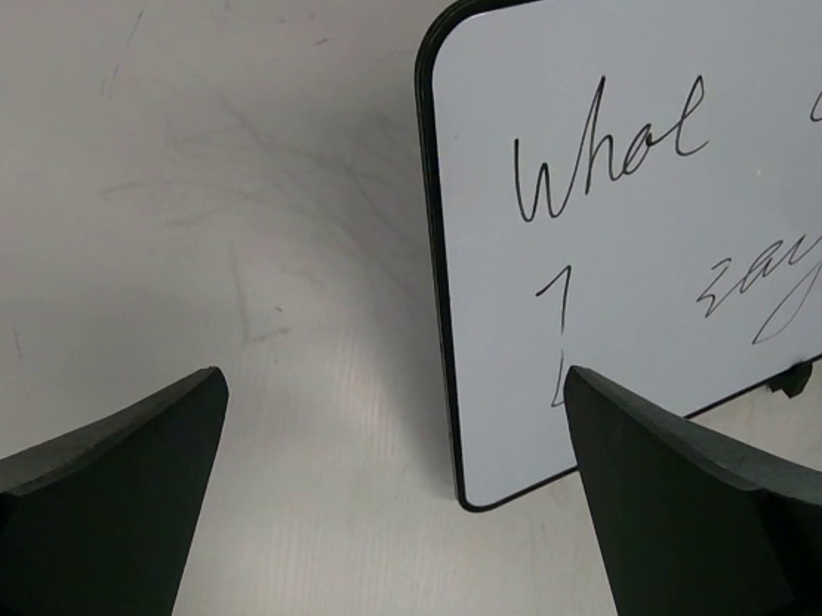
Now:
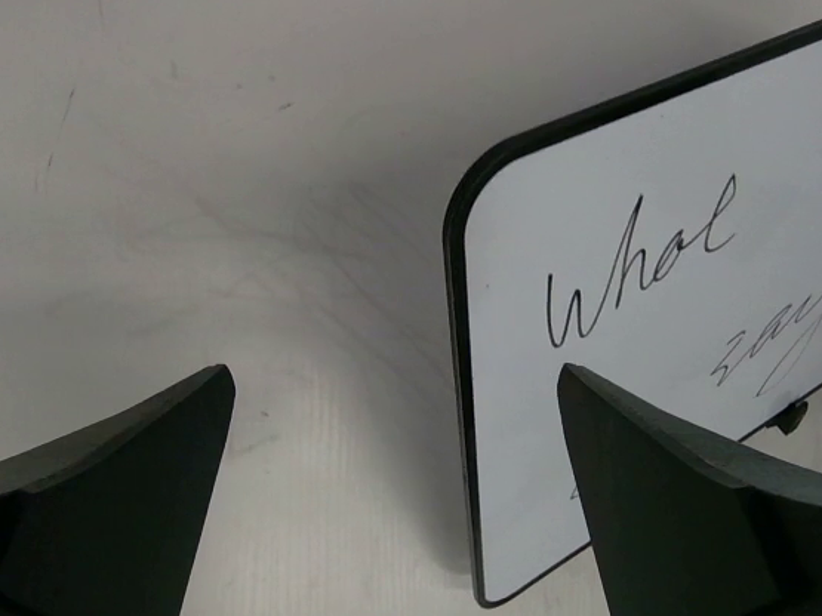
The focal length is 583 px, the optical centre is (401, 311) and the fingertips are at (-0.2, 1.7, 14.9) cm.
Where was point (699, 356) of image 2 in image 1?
[681, 277]
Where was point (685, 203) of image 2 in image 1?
[650, 97]
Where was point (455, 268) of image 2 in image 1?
[426, 133]
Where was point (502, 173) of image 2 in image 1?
[458, 29]
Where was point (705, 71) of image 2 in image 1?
out of view
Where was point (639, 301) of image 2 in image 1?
[609, 191]
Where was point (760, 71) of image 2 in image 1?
out of view
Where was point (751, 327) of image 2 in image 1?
[738, 257]
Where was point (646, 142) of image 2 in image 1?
[604, 22]
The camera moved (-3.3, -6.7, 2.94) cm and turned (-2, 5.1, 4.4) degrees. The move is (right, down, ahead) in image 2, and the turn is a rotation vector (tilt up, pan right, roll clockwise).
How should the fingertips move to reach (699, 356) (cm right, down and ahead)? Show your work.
Match in image 1: (681, 277)
Lens distortion: small
Corrected for the turn = (681, 277) rotated by (2, -5.1, -4.4) degrees = (616, 239)
Parallax in y = 239 - 356 = -117 px
Pixels from centre = 239 - 311 = -72 px
Depth = (focal length · move down - pixels from centre · move ahead) / parallax = (583 · (-6.7) - (-72) · 2.94) / (-117) = (-3906.1 - (-211.68)) / (-117) = -3694.42 / (-117) = 31.6 cm
Right of the camera ≈ 16.3 cm
Down from the camera ≈ 2.4 cm
Offset = (right, down, depth) - fingertips = (16.3, 2.4, 31.6) - (-0.2, 1.7, 14.9) = (16.5, 0.7, 16.7) cm
Is that point where the fingertips would close? no
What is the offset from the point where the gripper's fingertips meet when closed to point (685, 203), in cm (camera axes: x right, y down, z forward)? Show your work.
Match in image 1: (650, 97)
Lens distortion: small
Corrected for the turn = (650, 97) rotated by (2, -5.1, -4.4) degrees = (576, 65)
Parallax in y = 65 - 203 = -138 px
Pixels from centre = 65 - 311 = -246 px
Depth = (focal length · move down - pixels from centre · move ahead) / parallax = (583 · (-6.7) - (-246) · 2.94) / (-138) = (-3906.1 - (-723.24)) / (-138) = -3182.86 / (-138) = 23.1 cm
Right of the camera = (x - centre x) · depth / focal length = (685 - 401) · 23.1 / 583 = 11.3 cm
Down from the camera = (y - centre y) · depth / focal length = (203 - 311) · 23.1 / 583 = -4.3 cm
Offset = (right, down, depth) - fingertips = (11.3, -4.3, 23.1) - (-0.2, 1.7, 14.9) = (11.5, -6.0, 8.2) cm
Is that point where the fingertips would close? no
